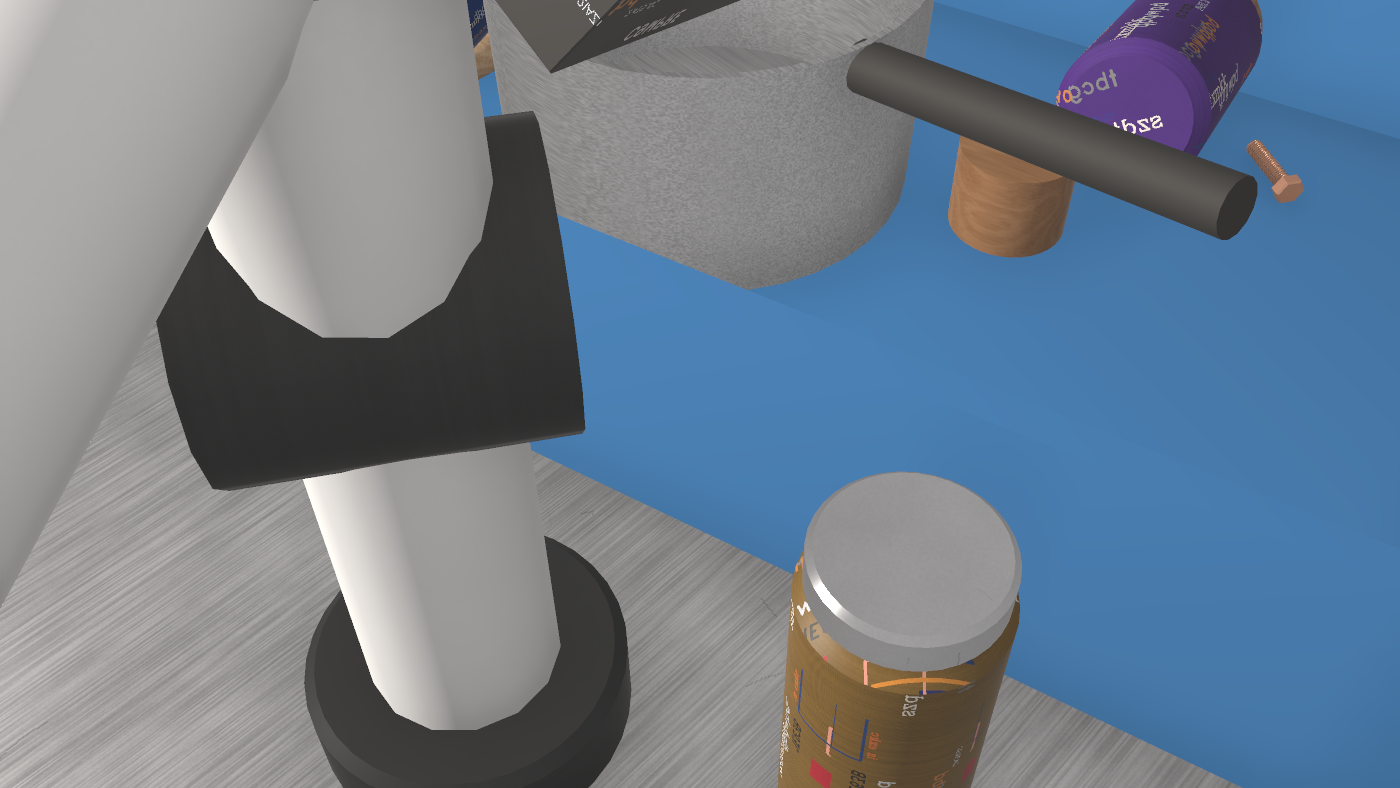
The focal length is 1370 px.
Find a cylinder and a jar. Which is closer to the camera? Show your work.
Cylinder: pixel (1006, 202), depth ≈ 60.5 cm
Jar: pixel (897, 635), depth ≈ 33.6 cm
Depths: 33.6 < 60.5
Answer: jar
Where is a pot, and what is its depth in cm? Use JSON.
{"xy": [804, 135], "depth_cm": 55.7}
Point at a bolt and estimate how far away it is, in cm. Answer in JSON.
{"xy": [1275, 173], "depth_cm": 65.3}
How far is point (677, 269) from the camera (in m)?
0.45
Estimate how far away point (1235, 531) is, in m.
0.38
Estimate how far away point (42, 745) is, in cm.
46.6
